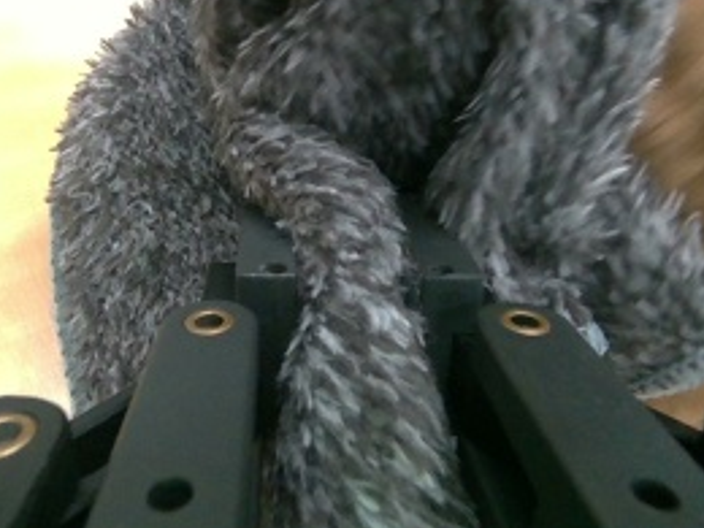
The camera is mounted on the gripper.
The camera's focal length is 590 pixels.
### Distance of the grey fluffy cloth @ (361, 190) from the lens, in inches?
3.6 inches.

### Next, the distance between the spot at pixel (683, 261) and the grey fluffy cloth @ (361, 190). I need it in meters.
0.055 meters.

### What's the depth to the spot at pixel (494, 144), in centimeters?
9.2 centimeters.

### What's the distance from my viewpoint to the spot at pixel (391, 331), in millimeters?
77 millimeters.

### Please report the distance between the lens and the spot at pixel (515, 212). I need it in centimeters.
9.7 centimeters.

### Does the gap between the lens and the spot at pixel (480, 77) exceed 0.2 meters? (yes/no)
No.

